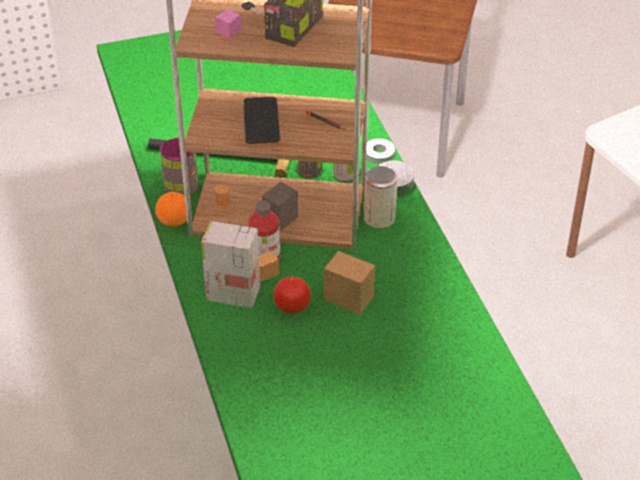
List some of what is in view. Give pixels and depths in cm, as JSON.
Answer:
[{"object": "box", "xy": [291, 19], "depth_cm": 238.2}, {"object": "block", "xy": [283, 203], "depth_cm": 267.9}]

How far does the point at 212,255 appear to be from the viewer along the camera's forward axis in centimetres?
250.1

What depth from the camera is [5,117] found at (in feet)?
14.220

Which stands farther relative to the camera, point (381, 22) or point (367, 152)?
point (381, 22)

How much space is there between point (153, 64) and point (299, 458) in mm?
1236

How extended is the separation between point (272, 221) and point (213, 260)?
0.162m

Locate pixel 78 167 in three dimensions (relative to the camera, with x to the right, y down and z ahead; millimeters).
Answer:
(-764, -229, 4148)

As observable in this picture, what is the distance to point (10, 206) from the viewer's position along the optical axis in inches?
158.00

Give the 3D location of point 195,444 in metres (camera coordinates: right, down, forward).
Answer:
(-0.318, 0.522, 3.350)

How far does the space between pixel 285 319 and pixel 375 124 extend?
0.642m

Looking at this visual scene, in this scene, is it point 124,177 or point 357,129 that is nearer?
point 357,129

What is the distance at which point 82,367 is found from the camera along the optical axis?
353.9 centimetres

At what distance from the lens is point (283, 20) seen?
2393 mm

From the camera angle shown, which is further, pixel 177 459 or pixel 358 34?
pixel 177 459

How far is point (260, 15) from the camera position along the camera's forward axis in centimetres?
249.6

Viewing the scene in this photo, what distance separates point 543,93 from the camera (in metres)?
4.430

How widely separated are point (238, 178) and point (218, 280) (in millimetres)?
366

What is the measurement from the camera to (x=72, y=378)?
3.511 metres
